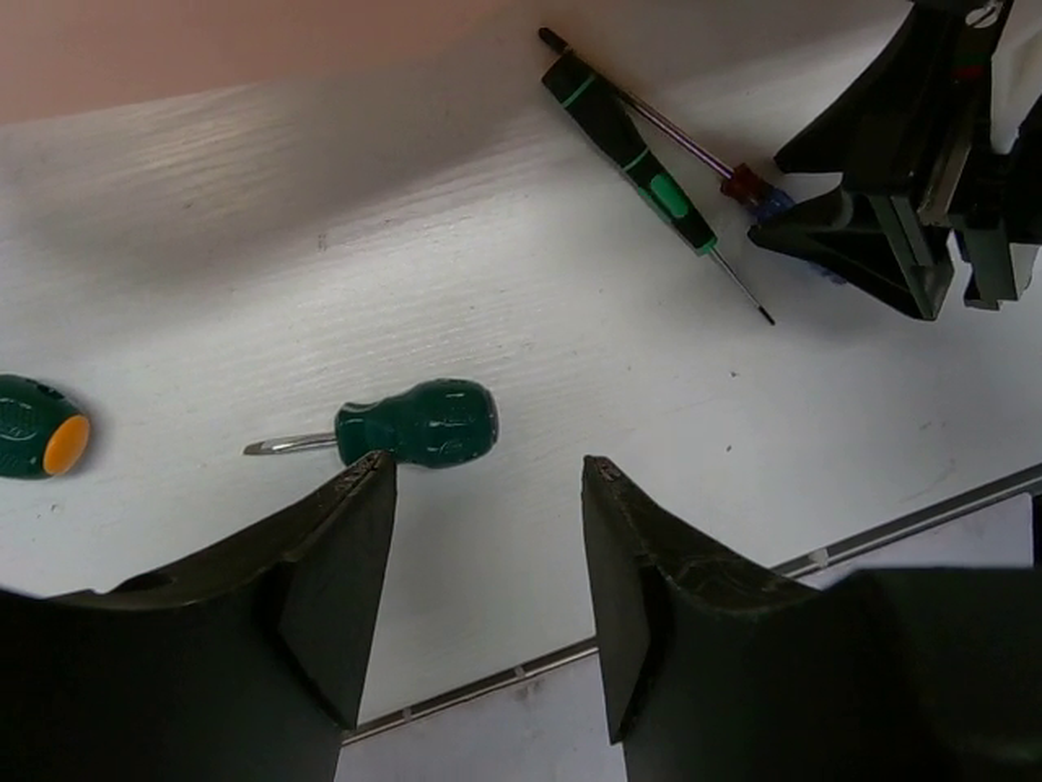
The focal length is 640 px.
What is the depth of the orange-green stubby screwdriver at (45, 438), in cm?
22.0
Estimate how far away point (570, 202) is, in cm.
26.4
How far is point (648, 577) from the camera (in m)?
0.079
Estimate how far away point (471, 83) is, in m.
0.248
